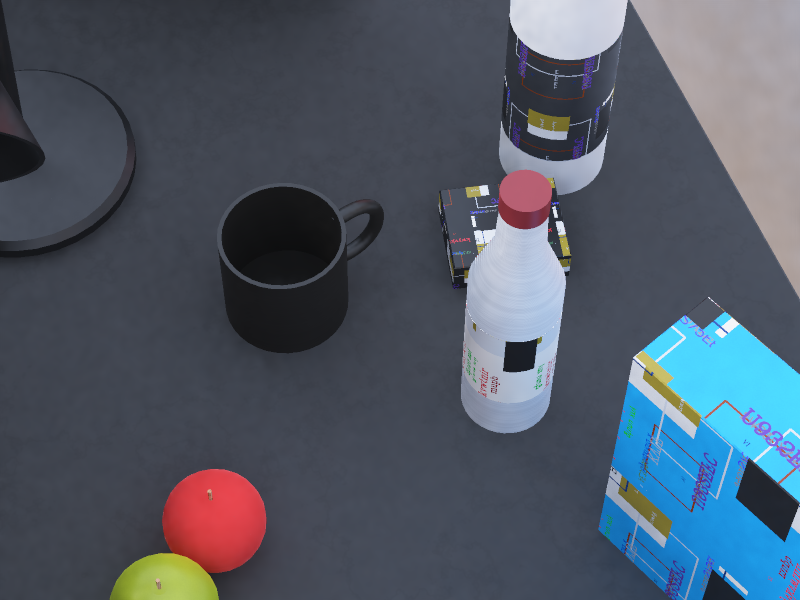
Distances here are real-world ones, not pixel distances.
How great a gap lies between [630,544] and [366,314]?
249mm

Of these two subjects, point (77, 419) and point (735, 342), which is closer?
point (735, 342)

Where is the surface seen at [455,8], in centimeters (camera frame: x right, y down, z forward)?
(4.2, -22.3, 149.0)

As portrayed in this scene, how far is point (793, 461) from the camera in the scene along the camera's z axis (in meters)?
1.03

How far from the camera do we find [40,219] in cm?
135.9

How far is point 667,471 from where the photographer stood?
112.1 centimetres

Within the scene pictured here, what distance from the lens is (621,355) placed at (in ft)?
4.34

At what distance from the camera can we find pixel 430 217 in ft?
4.54

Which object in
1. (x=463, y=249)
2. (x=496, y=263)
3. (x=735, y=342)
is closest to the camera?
(x=735, y=342)

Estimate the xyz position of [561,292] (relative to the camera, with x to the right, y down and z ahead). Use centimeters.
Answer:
(9.8, -0.5, 118.0)

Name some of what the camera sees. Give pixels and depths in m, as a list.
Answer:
- bottle (513, 312): 1.169 m

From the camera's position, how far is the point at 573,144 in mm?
1347

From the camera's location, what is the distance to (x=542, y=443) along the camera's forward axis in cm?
128.5

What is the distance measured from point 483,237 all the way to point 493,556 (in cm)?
23.0

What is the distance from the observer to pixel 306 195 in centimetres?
130.3

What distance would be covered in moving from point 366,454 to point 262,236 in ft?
0.57

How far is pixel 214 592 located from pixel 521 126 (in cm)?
39.3

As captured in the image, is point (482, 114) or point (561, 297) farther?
point (482, 114)
